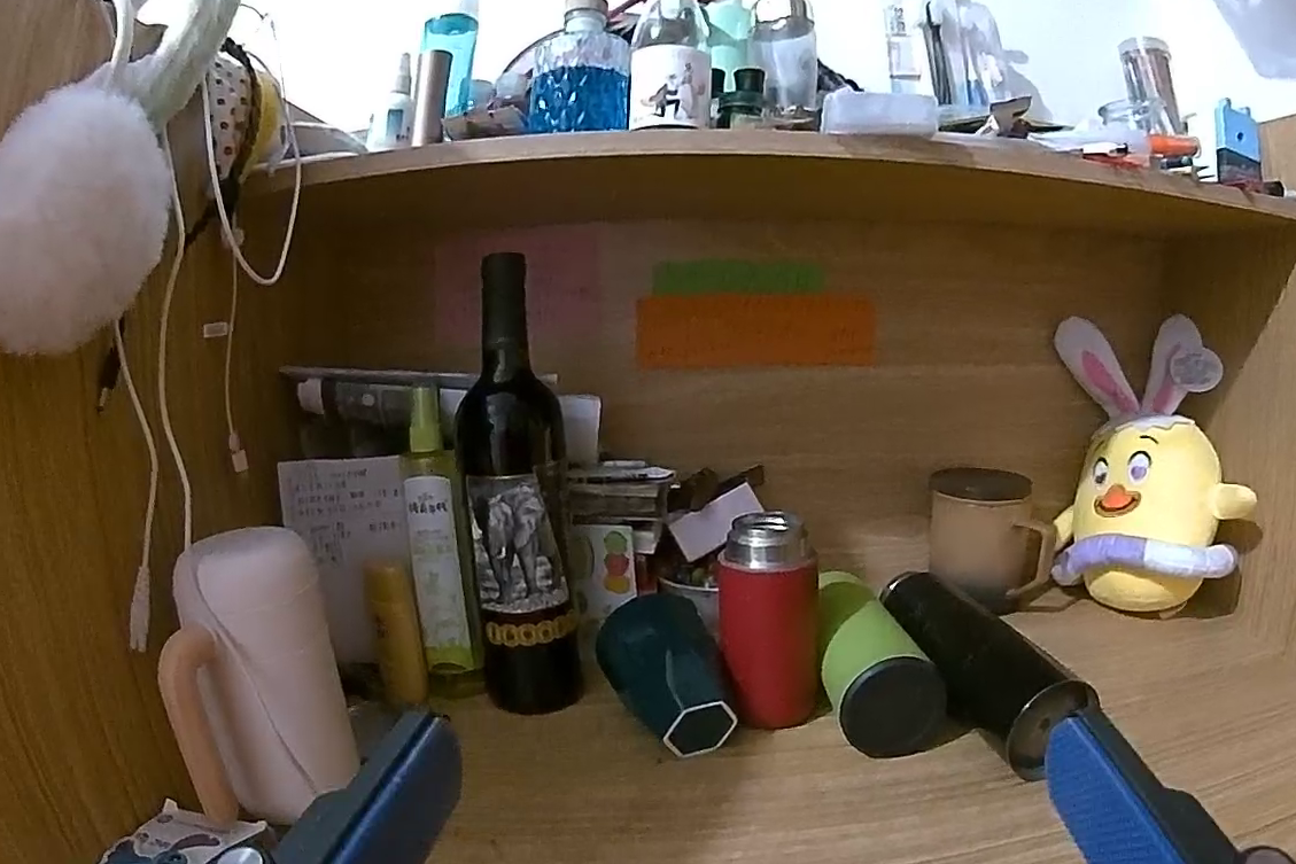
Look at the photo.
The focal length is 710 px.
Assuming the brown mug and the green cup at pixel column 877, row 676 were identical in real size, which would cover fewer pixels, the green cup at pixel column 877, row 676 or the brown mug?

The brown mug.

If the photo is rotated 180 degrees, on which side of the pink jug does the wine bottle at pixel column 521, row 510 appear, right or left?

Left.

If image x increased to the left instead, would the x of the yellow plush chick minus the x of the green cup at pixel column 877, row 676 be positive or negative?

Negative.

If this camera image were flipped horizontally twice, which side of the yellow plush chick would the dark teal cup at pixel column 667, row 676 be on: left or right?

Left.

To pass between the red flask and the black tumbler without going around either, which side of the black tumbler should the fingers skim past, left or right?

Left.

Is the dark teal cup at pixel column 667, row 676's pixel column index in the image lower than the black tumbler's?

Yes.

